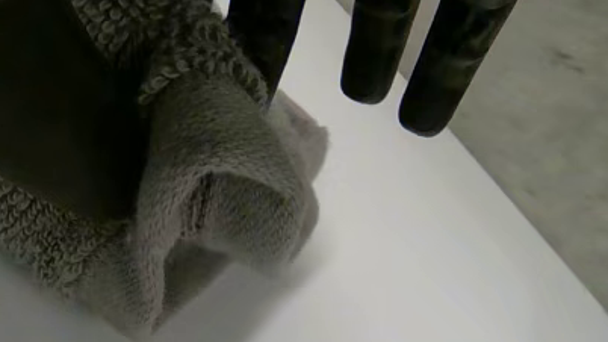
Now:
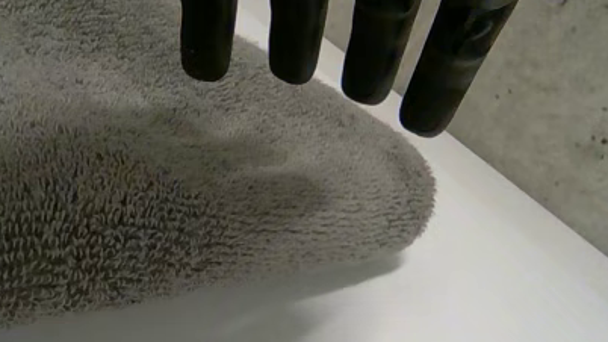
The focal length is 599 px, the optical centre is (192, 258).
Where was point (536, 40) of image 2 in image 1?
out of view
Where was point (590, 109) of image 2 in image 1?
out of view
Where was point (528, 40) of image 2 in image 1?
out of view
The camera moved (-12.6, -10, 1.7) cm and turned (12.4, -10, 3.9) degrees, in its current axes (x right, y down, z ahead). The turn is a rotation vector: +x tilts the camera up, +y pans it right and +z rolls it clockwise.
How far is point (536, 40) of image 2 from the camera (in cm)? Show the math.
Match in image 1: out of view, so can't triangulate
Depth by eye ≈ 56.8 cm
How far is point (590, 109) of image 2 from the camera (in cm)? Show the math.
Match in image 1: out of view, so can't triangulate
Depth by eye ≈ 55.2 cm
